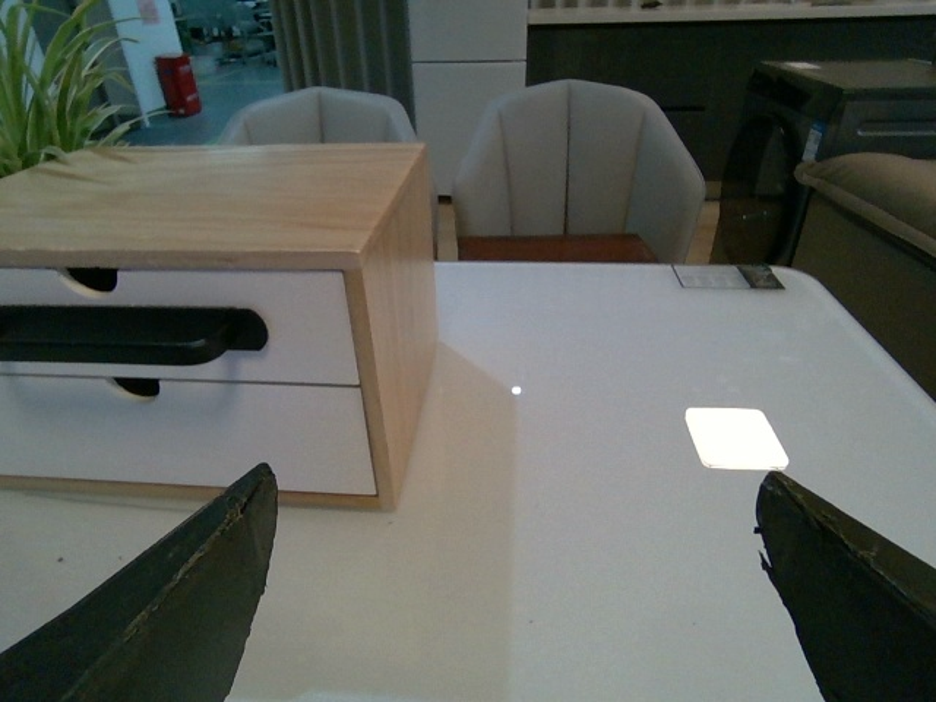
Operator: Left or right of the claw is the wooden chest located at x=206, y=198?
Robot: left
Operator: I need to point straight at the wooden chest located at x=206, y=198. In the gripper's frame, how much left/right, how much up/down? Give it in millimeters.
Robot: left by 201 millimeters; down by 42 millimeters
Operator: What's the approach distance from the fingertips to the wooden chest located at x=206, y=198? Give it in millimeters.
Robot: approximately 350 millimeters
